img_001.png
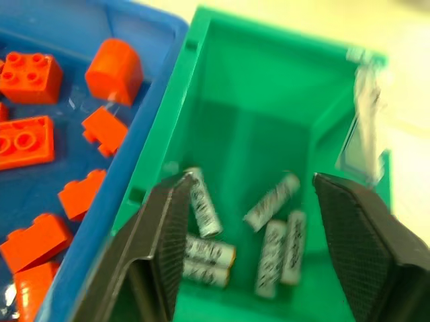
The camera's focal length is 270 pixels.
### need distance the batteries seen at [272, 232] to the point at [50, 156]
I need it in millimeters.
161 mm

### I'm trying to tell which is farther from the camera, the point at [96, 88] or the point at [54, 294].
the point at [96, 88]

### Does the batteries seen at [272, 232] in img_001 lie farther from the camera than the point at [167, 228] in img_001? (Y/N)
Y

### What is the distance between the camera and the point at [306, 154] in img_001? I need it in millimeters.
216 mm

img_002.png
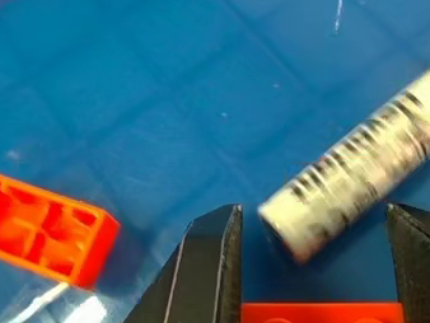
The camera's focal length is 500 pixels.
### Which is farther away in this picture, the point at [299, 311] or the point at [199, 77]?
the point at [199, 77]

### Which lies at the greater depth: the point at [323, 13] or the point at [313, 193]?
the point at [323, 13]

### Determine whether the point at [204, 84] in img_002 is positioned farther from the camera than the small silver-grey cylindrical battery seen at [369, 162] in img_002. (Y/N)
Y

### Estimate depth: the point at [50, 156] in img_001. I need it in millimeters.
181 mm

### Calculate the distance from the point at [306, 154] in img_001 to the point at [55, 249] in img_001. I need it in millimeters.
189 mm

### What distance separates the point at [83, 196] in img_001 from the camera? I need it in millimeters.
166 mm

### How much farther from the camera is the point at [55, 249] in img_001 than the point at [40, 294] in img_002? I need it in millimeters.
36 mm

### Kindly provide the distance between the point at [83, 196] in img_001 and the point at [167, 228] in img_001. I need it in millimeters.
121 mm

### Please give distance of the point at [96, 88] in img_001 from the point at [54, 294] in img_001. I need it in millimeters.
147 mm

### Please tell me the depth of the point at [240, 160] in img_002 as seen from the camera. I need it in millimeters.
121 mm

